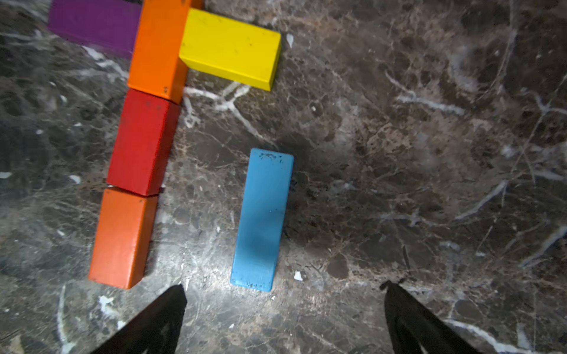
length estimate for the blue block: 8.6 centimeters
width of the blue block in scene: 2.8 centimeters
the blue block range from camera: 13.1 centimeters
